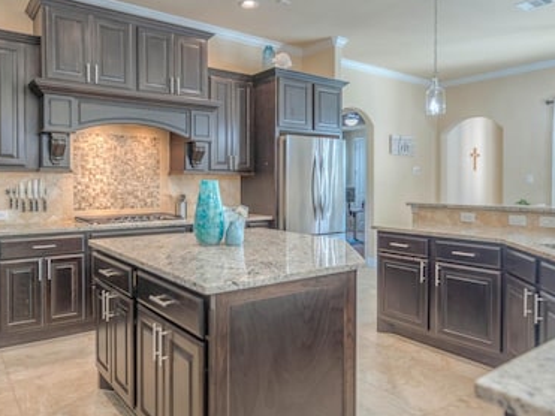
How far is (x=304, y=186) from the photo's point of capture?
4.80m

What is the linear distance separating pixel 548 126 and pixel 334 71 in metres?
3.22

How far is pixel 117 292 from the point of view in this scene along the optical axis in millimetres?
2305

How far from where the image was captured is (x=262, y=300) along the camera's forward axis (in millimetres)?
1749

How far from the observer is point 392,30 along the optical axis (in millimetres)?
5021

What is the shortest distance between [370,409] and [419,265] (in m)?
1.25

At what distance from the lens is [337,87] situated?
522 centimetres

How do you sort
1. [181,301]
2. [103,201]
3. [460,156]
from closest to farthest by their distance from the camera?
[181,301] < [103,201] < [460,156]

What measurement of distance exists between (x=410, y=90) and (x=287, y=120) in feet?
10.7

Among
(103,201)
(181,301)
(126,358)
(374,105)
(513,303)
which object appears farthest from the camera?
(374,105)

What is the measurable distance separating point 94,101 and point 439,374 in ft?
11.2

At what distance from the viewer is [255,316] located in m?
1.73

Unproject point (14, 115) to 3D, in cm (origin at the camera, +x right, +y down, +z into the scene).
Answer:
(-210, -73, 351)

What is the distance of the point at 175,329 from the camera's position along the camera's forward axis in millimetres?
1790

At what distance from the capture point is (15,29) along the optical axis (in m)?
3.69

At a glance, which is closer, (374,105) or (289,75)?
(289,75)

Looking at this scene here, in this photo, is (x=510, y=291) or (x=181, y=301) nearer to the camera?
(x=181, y=301)

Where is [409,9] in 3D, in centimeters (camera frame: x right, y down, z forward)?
(130, -196, 439)

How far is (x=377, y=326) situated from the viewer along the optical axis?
3.87m

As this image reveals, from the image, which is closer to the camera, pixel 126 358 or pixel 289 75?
pixel 126 358

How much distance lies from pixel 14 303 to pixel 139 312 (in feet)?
6.09

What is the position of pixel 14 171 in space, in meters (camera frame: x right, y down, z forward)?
(-2.15, -0.30, 3.63)

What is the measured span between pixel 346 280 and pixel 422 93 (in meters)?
6.13
